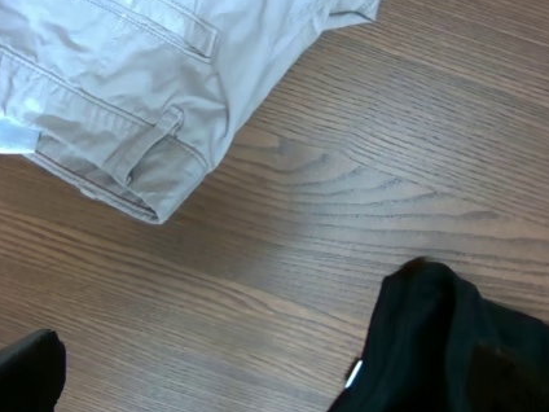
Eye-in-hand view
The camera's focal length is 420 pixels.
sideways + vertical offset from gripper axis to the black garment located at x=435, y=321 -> Right: 13.6 cm, down: 16.2 cm.
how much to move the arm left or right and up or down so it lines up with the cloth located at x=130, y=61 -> Left: 8.2 cm, up: 3.9 cm.
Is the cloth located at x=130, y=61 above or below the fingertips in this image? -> Above.
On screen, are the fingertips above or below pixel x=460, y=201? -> Below.
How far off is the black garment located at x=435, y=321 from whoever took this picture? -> 34.0 cm.
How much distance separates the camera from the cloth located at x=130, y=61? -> 25.1 cm.
